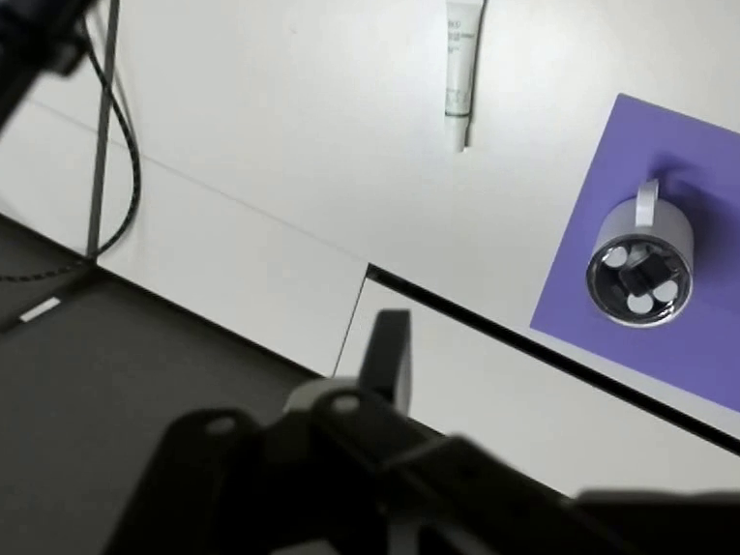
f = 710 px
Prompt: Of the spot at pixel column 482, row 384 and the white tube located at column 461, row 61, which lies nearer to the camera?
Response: The white tube located at column 461, row 61 is closer.

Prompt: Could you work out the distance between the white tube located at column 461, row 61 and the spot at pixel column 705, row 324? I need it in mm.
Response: Somewhere around 341 mm.

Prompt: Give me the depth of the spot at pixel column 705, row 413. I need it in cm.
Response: Estimated at 69.2 cm.

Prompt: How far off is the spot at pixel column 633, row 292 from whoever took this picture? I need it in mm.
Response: The depth is 566 mm.

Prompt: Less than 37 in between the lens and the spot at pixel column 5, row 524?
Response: Yes

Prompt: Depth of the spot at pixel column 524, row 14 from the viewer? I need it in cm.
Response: Approximately 59.9 cm.

